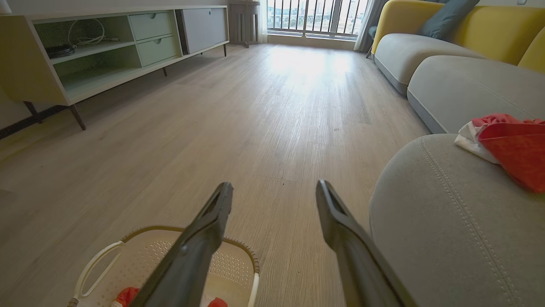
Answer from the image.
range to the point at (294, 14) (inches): 130.4
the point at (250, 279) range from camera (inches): 15.4
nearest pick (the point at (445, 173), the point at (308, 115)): point at (445, 173)
